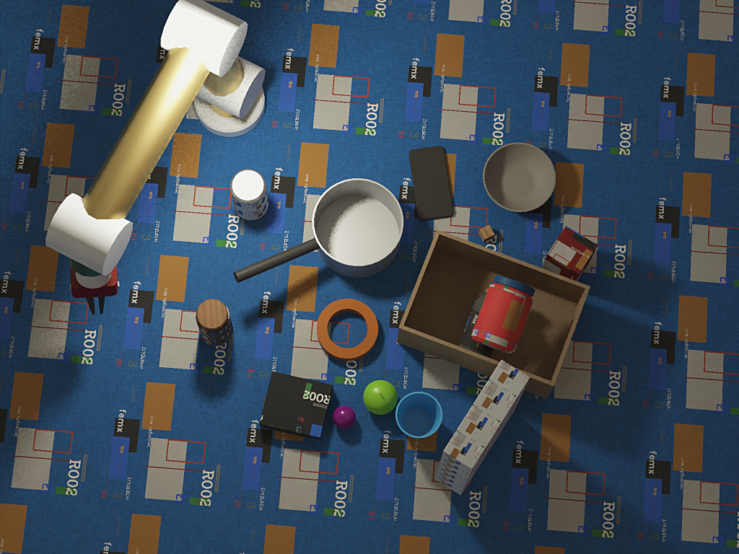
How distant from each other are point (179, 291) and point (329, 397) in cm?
35.6

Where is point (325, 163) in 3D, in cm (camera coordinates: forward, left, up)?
(354.6, 8.6, 21.9)

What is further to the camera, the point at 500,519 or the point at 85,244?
the point at 500,519

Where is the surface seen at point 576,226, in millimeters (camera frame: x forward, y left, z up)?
(3519, -397, 96)

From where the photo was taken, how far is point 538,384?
334.5 centimetres

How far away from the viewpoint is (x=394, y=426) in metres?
3.417

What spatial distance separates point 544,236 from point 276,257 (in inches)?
20.62

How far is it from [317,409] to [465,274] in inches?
15.19

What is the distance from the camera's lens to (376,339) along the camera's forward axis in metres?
3.445

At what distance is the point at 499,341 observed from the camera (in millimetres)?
3294

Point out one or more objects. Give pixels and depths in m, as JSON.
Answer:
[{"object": "ball", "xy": [344, 417], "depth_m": 3.377}, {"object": "can", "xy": [249, 194], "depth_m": 3.400}]

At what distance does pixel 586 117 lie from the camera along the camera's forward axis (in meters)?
3.576

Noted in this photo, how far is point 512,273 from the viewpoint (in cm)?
345.1

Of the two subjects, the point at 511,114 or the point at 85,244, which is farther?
the point at 511,114

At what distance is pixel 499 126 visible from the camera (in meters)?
3.569

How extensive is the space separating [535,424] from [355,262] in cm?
45.8

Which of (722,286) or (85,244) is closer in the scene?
(85,244)

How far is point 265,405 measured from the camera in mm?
3390
